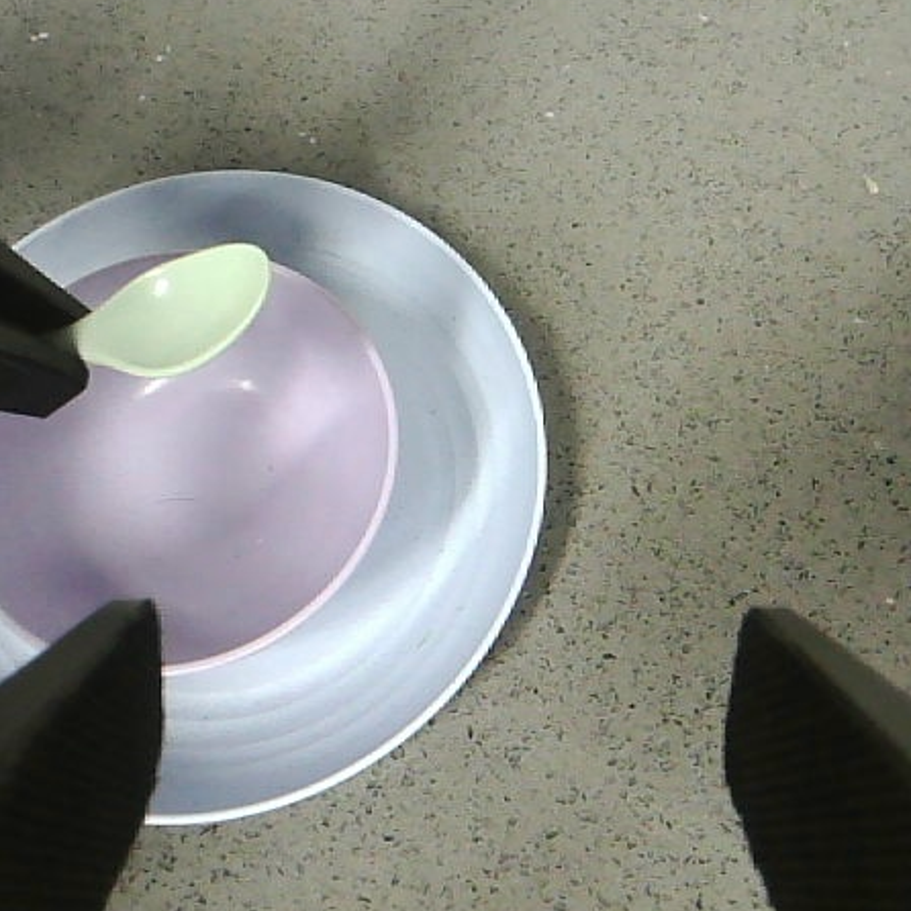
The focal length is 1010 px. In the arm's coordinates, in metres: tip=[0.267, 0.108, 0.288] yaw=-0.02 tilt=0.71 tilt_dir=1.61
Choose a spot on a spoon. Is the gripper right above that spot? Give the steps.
Spoon: pixel (180, 313)
Spot straight below the gripper: (474, 745)
Error right in the image ≈ -0.077 m
Error up in the image ≈ 0.102 m
Image right, in the arm's axes = (cos(yaw), sin(yaw)) = (cos(-0.02), sin(-0.02)) = (1.000, -0.020)
Image up, in the arm's axes = (-sin(yaw), cos(yaw)) = (0.020, 1.000)
Move = error right × image right + error up × image up = -0.077 × (1.000, -0.020) + 0.102 × (0.020, 1.000) = (-0.075, 0.104) m
Target = tip + move = (0.267, 0.108) + (-0.075, 0.104) = (0.192, 0.212) m
Length of the move = √((-0.075)² + 0.104²) = 0.128 m
Lined up (within 0.02 m)? 0.128 ≥ 0.02, so no
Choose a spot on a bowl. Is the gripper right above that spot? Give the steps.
Bowl: pixel (217, 493)
Spot straight below the gripper: (474, 745)
Error right in the image ≈ -0.089 m
Error up in the image ≈ 0.081 m
Image right, in the arm's axes = (cos(yaw), sin(yaw)) = (cos(-0.02), sin(-0.02)) = (1.000, -0.020)
Image up, in the arm's axes = (-sin(yaw), cos(yaw)) = (0.020, 1.000)
Move = error right × image right + error up × image up = -0.089 × (1.000, -0.020) + 0.081 × (0.020, 1.000) = (-0.087, 0.083) m
Target = tip + move = (0.267, 0.108) + (-0.087, 0.083) = (0.180, 0.191) m
Length of the move = √((-0.087)² + 0.083²) = 0.120 m
Lined up (within 0.02 m)? 0.120 ≥ 0.02, so no
